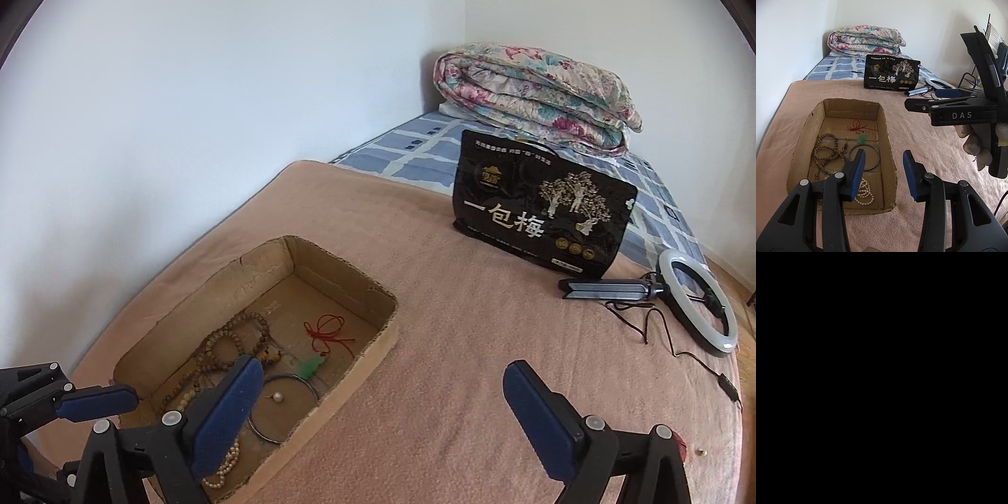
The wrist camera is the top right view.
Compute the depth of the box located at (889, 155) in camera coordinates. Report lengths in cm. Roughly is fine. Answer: Close to 22 centimeters.
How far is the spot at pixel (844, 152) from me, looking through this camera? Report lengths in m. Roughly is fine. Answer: The spot at pixel (844, 152) sits about 0.26 meters away.
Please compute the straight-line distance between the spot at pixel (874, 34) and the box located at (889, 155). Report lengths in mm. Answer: roughly 1050 millimeters
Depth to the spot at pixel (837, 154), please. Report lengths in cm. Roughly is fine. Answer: The spot at pixel (837, 154) sits about 24 centimeters away.
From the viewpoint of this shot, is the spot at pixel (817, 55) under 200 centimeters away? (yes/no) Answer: yes
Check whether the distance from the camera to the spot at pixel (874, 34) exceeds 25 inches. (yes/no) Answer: yes
